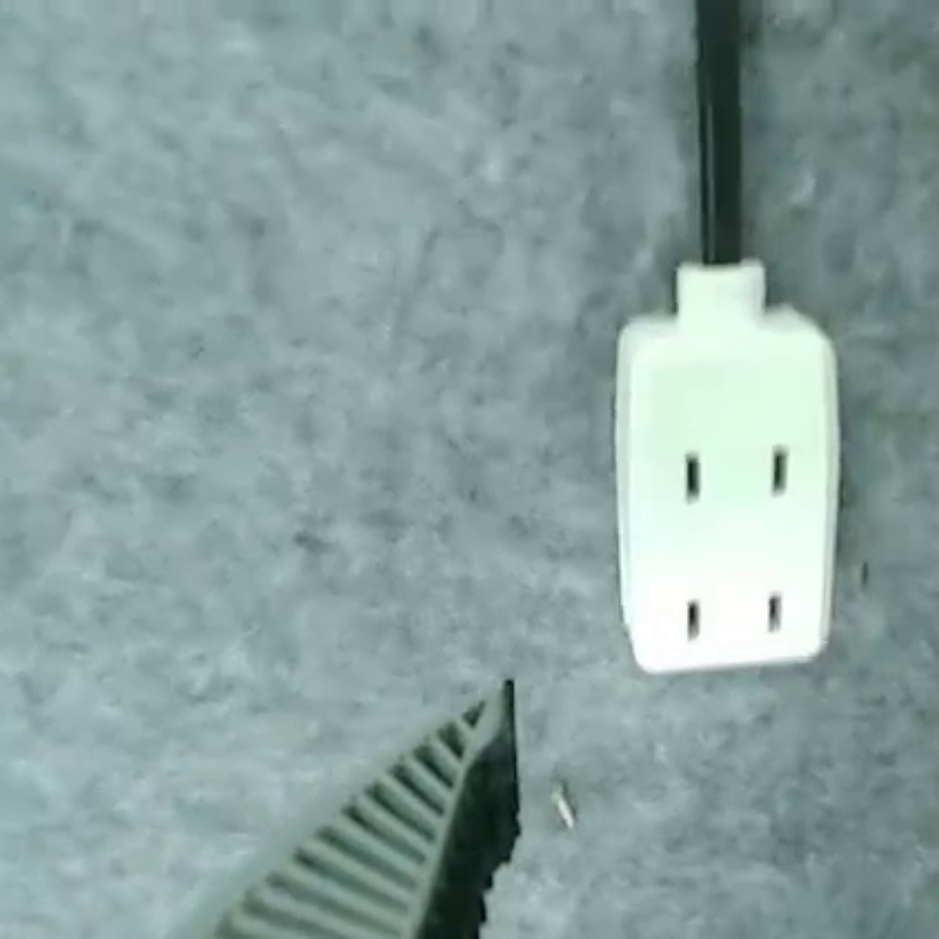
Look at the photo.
<question>I'd like to know the width of the outlet at pixel (726, 388). Tell me briefly.</question>
<answer>I'd say 30 mm.</answer>
<question>Where along the depth axis is the outlet at pixel (726, 388), counting from the camera? Tell me briefly.</question>
<answer>Approximately 132 mm.</answer>
<question>From end to end, how long is the outlet at pixel (726, 388)? Tell me briefly.</question>
<answer>It's about 57 mm long.</answer>
